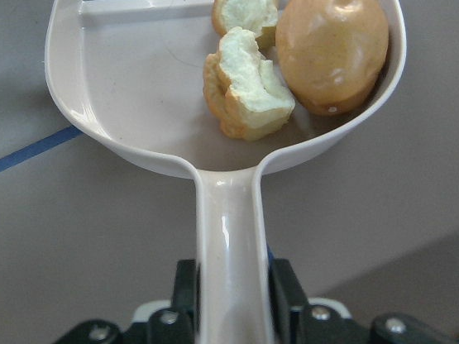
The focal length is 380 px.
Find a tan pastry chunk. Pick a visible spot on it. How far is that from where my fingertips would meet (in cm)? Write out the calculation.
Where the fingertips would meet: pixel (232, 284), depth ≈ 16.0 cm
Tan pastry chunk: pixel (251, 102), depth ≈ 22.6 cm
Forward = object depth − fingertip depth = 22.6 − 16.0 = 6.6 cm
Right of the fingertips ≈ 1.6 cm
Down from the fingertips ≈ -8.3 cm
Total distance = √(forward² + right² + down²) = √(6.6² + 1.6² + (-8.3)²) = 10.7 cm
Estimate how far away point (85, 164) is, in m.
0.286
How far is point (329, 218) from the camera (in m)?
0.258
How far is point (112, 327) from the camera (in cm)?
10.7
